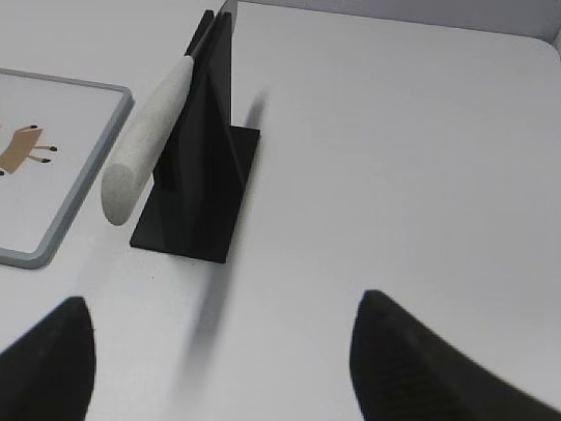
Input: What's the straight-line gap from fingertip to the knife @ <138, 152>? No need to be exact.
Output: roughly 157mm
